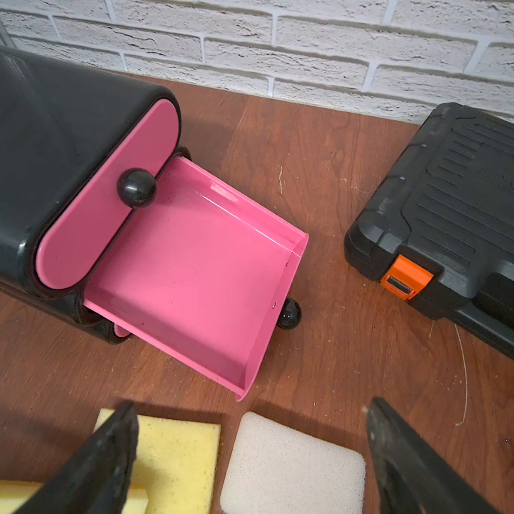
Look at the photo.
[INFO] left or right the glossy pink plastic drawer seen at (204, 267): left
[INFO] tool tip to the glossy pink plastic drawer seen at (204, 267) along axis: 202 mm
